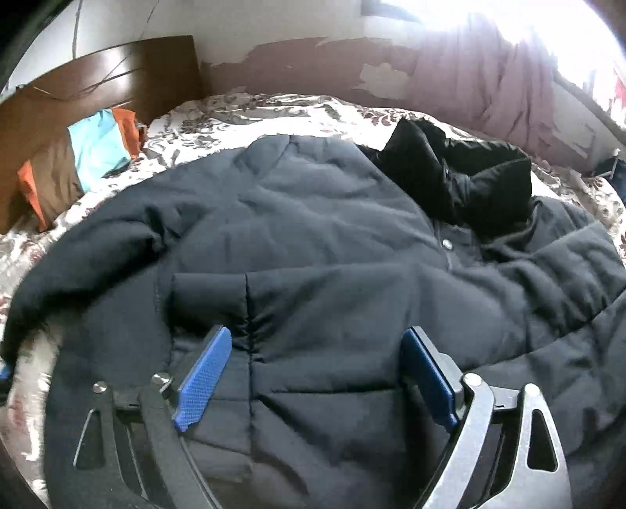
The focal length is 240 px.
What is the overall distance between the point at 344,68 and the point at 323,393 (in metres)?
1.111

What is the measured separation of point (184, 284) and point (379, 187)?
6.89 inches

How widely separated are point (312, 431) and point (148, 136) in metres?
0.977

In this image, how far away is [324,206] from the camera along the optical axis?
0.168 meters

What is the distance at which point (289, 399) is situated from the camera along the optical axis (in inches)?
3.58

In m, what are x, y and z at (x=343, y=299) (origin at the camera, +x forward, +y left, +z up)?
(0.116, -0.014, -0.017)

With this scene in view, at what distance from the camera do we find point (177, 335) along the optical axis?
10.7cm

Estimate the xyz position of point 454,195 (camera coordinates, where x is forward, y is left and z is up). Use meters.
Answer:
(0.233, -0.158, 0.078)

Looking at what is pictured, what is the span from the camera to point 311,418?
0.085m

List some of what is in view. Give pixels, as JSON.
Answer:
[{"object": "jacket", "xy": [333, 243]}]

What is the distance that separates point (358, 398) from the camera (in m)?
0.093

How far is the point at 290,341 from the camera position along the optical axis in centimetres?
10.7

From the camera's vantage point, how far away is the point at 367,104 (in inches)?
33.27

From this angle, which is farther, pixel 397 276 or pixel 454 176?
pixel 454 176

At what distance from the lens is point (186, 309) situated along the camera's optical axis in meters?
0.109

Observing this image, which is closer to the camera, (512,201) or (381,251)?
(381,251)

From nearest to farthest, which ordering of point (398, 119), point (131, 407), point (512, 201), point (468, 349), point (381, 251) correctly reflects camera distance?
point (131, 407) → point (468, 349) → point (381, 251) → point (512, 201) → point (398, 119)

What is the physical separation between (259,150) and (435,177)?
18.6 cm
